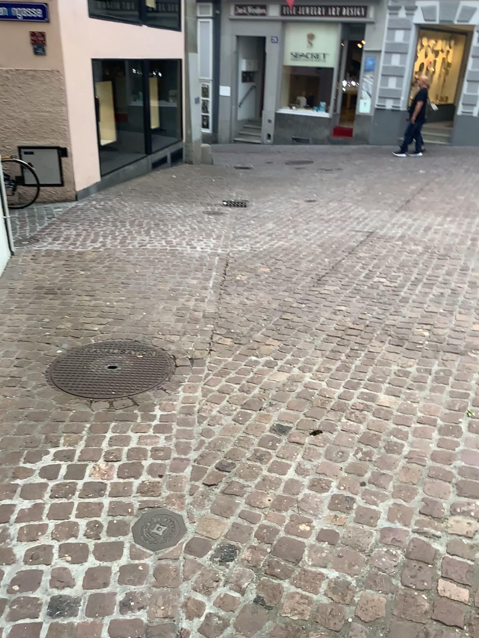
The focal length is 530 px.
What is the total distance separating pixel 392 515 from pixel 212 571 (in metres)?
0.69

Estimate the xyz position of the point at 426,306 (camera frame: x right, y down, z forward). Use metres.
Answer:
(1.39, -0.04, 3.93)

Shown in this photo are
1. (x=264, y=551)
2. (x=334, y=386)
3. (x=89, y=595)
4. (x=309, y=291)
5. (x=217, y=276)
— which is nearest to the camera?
(x=89, y=595)

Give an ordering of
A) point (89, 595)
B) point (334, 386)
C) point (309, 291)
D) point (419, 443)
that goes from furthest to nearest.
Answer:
point (309, 291) → point (334, 386) → point (419, 443) → point (89, 595)

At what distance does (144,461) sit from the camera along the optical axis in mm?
2344

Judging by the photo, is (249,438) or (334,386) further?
(334,386)

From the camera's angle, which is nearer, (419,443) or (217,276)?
(419,443)

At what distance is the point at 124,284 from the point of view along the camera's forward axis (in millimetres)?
4539

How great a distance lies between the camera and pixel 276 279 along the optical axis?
15.3 ft

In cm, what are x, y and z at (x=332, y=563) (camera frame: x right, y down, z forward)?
(31, 85, 179)

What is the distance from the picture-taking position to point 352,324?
3.69m

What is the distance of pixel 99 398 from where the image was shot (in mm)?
2820

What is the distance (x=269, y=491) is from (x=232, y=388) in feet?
2.83

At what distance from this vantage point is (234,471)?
2275mm

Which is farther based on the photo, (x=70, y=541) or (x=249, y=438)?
(x=249, y=438)

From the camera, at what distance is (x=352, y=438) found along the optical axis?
2.45m

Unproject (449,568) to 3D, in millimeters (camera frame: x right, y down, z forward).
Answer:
(688, 837, 1733)

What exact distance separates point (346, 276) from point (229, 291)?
3.49 ft

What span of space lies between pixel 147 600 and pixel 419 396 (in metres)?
1.69

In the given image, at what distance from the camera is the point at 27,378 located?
2971mm

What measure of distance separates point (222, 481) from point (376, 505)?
0.63 meters

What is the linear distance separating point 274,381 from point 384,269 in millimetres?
2251

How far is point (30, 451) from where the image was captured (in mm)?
2359
